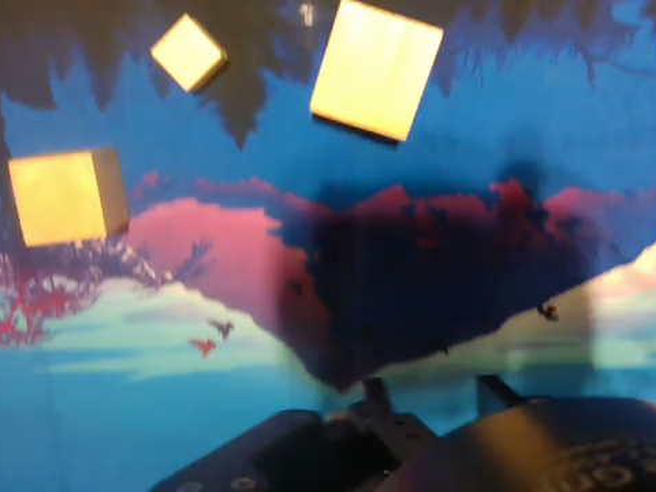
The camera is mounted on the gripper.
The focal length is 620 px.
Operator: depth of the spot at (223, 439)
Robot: Looks like 45.6cm.
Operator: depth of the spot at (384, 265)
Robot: Looks like 42.2cm.
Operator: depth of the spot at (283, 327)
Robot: Looks like 43.3cm.
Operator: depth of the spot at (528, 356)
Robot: Looks like 44.1cm.
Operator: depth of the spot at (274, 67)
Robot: Looks like 39.1cm.
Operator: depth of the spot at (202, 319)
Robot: Looks like 43.2cm.
